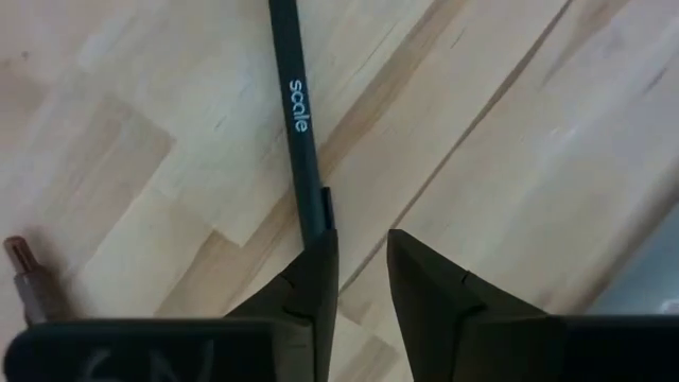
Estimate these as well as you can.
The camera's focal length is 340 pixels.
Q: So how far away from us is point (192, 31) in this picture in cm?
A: About 12.1 cm
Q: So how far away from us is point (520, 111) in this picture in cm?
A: About 14.5 cm
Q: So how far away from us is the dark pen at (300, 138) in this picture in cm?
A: About 12.5 cm
